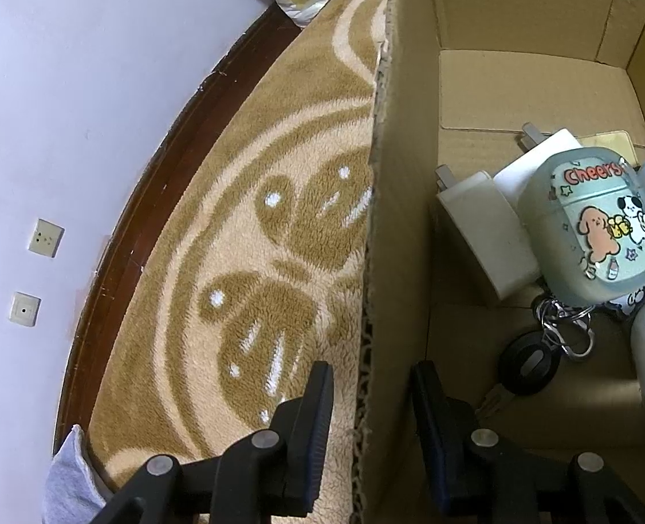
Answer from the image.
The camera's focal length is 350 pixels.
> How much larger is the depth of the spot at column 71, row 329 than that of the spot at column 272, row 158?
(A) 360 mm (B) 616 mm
(B)
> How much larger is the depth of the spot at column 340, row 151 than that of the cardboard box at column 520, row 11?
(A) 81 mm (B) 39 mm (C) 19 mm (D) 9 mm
(A)
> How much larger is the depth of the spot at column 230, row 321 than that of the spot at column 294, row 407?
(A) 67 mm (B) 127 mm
(B)
